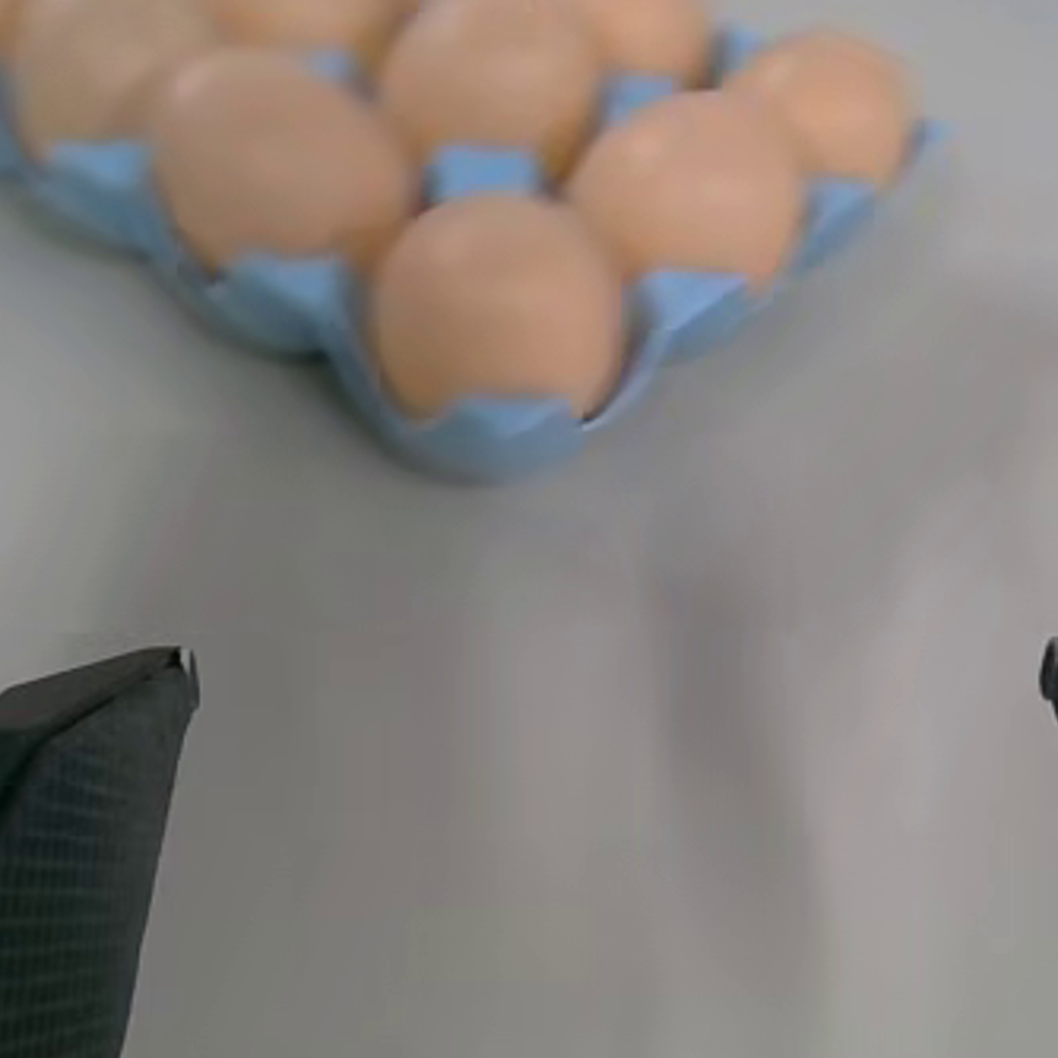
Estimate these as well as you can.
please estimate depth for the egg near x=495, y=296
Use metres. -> 0.198
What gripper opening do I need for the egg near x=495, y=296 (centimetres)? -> 4.1
